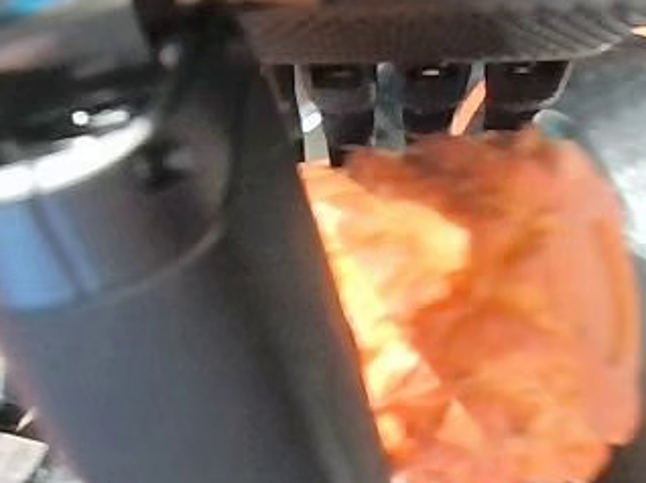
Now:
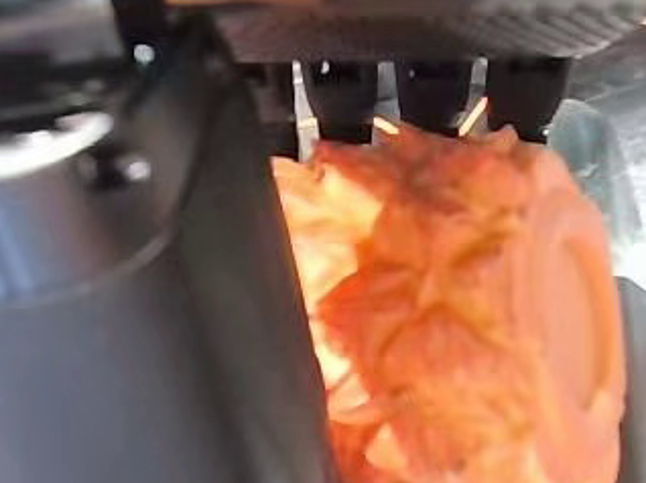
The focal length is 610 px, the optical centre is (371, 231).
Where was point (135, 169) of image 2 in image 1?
moved
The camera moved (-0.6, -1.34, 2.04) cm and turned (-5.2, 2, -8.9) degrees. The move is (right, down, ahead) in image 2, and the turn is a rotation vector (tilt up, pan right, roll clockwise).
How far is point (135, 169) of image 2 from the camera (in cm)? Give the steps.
Same point in image 1: it moved, so can't triangulate
Depth ~ 4.5 cm
